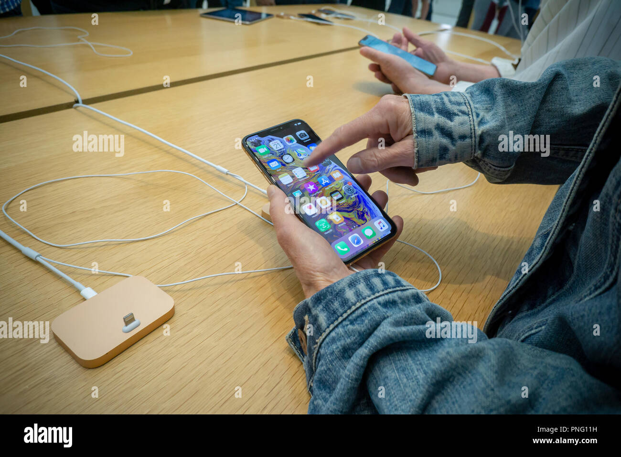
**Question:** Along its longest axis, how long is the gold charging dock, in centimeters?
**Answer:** 9.1 cm

